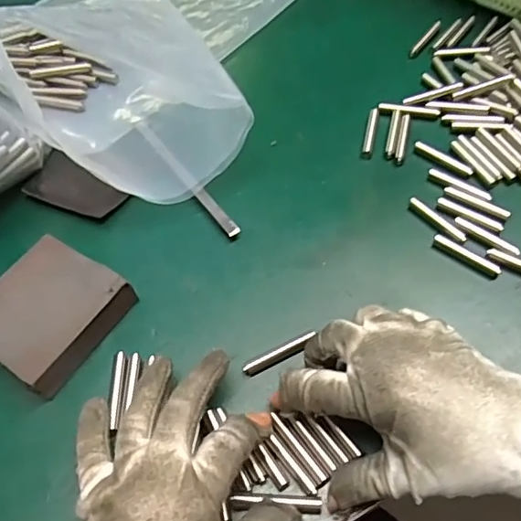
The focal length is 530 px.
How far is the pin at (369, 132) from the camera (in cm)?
41.6
